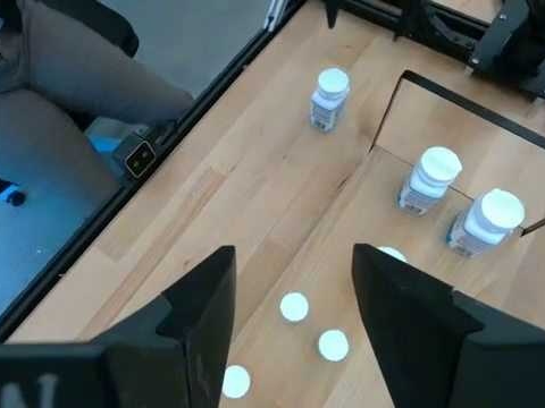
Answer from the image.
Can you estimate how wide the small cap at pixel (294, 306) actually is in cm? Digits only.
2.6
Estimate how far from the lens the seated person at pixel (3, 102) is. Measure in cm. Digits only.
58.0
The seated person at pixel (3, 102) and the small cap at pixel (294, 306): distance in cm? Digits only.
56.3
